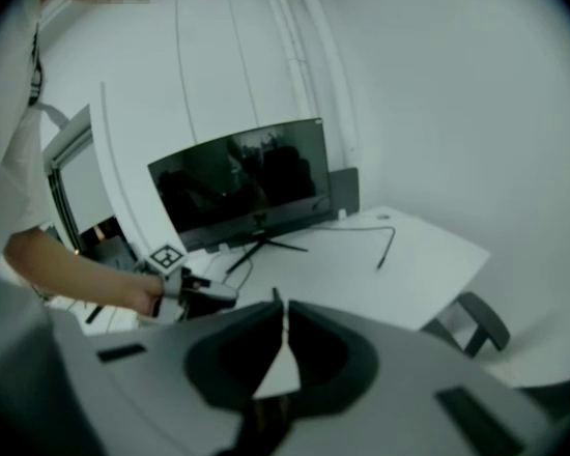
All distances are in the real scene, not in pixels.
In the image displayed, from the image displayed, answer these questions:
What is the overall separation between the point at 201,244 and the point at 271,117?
646mm

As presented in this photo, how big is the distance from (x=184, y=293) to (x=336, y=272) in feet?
1.33

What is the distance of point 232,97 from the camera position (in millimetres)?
576

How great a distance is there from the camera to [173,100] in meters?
0.51

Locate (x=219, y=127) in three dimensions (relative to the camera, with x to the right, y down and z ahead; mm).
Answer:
(-302, -458, 614)

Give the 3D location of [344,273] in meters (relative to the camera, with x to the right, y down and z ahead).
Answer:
(0.182, 0.138, 0.453)

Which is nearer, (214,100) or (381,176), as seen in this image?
(214,100)

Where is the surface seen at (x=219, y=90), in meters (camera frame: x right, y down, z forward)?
(-0.304, -0.631, 0.548)

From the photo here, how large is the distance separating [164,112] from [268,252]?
819 mm

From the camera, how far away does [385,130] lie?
2.125 feet

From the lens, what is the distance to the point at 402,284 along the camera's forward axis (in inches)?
13.90

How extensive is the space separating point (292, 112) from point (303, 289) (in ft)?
2.54

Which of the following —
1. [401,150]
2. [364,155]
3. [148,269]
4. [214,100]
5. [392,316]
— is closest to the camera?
[148,269]

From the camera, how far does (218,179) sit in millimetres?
482

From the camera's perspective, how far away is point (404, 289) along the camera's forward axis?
0.34m

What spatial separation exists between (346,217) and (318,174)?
1.100ft

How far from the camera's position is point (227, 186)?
1.632ft

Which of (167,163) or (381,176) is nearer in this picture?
(167,163)

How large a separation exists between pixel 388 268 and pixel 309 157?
1.457 ft

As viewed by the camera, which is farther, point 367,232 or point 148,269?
point 367,232

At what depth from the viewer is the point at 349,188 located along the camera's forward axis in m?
0.71

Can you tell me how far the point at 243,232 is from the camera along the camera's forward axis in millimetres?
582

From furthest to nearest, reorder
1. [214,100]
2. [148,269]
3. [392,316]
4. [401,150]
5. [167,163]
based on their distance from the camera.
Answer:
[401,150]
[214,100]
[167,163]
[392,316]
[148,269]
